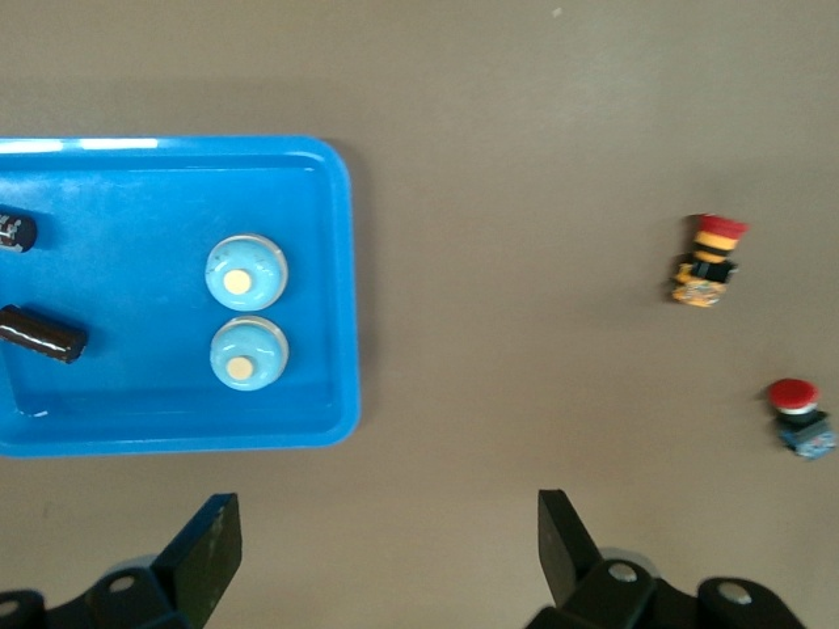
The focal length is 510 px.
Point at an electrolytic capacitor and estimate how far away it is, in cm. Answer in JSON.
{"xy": [24, 328], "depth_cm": 40.5}
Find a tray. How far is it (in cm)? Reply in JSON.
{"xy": [133, 212], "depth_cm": 41.1}
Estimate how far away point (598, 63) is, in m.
0.402
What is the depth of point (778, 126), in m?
0.424
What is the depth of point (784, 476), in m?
0.529
